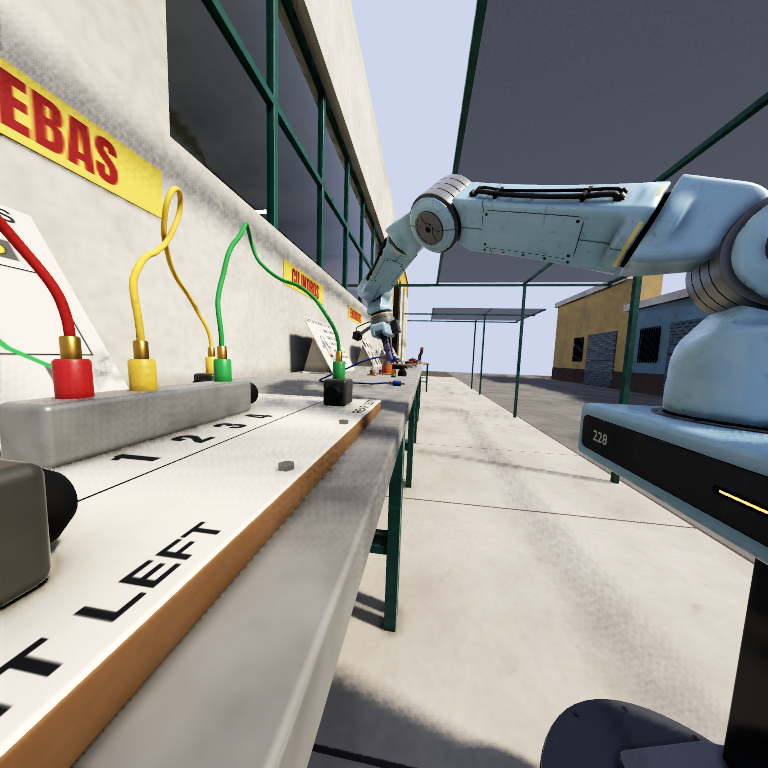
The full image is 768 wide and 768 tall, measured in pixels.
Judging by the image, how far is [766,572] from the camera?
0.434 metres

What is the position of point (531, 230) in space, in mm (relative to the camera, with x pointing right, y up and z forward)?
(208, 216, 399)

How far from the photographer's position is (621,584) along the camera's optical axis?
3.949 feet

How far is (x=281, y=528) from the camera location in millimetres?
140

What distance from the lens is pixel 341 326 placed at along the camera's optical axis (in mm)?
2169

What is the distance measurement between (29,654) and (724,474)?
15.05 inches

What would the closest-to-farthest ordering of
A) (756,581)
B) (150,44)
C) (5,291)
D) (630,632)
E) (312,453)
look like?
(312,453)
(5,291)
(756,581)
(150,44)
(630,632)

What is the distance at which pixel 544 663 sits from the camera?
0.876 m

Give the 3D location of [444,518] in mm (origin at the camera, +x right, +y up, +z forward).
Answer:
(355, -788, 1658)

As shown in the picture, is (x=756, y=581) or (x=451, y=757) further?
(x=451, y=757)

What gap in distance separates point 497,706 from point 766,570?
726mm

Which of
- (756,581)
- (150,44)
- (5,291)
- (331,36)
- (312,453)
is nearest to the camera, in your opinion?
(312,453)

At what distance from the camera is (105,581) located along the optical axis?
0.270ft

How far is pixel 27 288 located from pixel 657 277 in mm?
15049

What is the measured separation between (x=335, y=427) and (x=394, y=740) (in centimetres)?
92.9

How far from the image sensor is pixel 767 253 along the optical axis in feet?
0.861

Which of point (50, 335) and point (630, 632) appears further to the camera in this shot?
point (630, 632)

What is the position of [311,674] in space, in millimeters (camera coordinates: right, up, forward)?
(-20, -80, 78)

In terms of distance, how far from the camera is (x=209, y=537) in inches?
4.07

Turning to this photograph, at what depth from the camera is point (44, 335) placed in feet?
1.114

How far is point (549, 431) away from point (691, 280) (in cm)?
406.4

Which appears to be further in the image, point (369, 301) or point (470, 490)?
point (470, 490)

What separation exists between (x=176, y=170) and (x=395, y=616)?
1.460 metres
